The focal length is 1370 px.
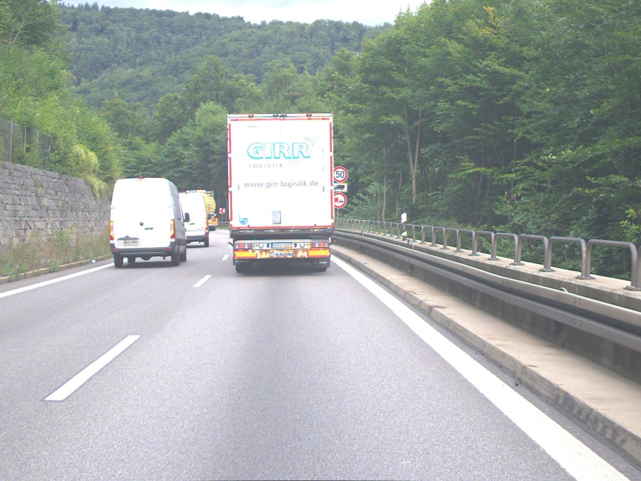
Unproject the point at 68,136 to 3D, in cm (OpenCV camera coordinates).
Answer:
(-981, -404, 5328)

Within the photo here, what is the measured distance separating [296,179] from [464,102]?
25858 millimetres

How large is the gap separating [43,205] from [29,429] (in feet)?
114

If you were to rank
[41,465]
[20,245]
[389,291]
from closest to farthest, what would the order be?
[41,465] < [389,291] < [20,245]

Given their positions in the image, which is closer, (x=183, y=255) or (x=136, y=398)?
(x=136, y=398)

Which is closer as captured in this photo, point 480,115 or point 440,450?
point 440,450

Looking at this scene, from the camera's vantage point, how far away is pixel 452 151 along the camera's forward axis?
6926cm

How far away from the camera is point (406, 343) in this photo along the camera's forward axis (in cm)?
1627

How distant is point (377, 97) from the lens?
66.5 metres

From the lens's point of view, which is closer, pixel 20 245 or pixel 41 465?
pixel 41 465

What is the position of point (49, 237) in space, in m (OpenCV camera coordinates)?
(-7.46, -0.09, 37.67)

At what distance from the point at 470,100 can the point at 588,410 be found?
138ft

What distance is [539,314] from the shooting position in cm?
1586

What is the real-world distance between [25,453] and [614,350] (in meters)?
5.76

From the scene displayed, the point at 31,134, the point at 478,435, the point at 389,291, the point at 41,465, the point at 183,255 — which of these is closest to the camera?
the point at 41,465

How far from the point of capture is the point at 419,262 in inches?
1250

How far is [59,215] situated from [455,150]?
23006 millimetres

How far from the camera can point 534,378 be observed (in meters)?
12.1

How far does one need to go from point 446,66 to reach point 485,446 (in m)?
46.6

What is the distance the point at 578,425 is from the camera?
9983mm

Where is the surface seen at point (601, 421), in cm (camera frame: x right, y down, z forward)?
(194, 124, 952)

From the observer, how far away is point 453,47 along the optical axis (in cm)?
5421

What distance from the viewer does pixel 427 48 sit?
56.1 m
